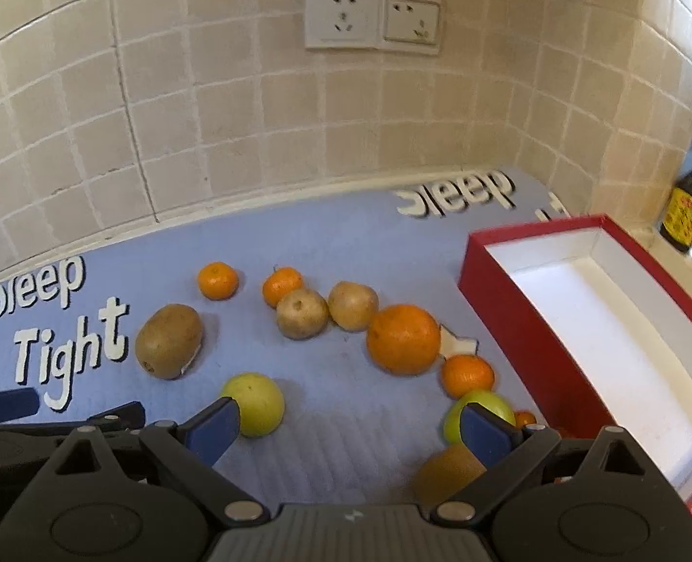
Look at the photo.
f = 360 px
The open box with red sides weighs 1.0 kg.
### Work out how far the big kiwi near (x=168, y=340) is from the camera's viewpoint.
~258 millimeters

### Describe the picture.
A gripper is over a blue cloth scattered with orange, green and brown round fruits, with an open red and white box on the right and a tiled wall behind.

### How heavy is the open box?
1.0 kg

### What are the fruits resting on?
They are resting on a blue cloth with white lettering.

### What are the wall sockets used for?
Plugging in electrical devices.

### The point at (x=581, y=300) closer than 630 millimeters to the lens?
Yep

### depth from camera for the blue mat near (x=351, y=245)
~409 millimeters

